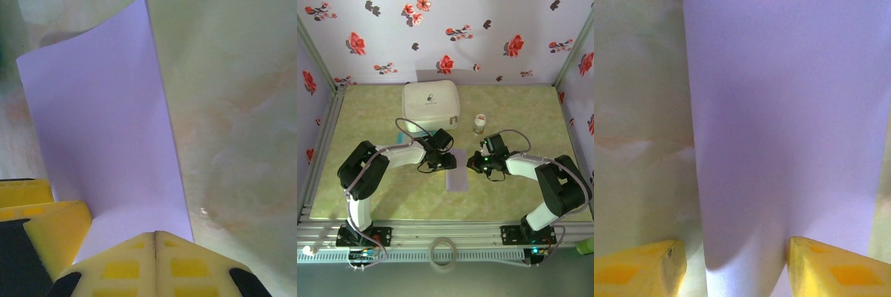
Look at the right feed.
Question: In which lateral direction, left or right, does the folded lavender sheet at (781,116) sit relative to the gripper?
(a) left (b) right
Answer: b

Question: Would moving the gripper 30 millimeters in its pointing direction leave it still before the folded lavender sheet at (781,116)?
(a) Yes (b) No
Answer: b

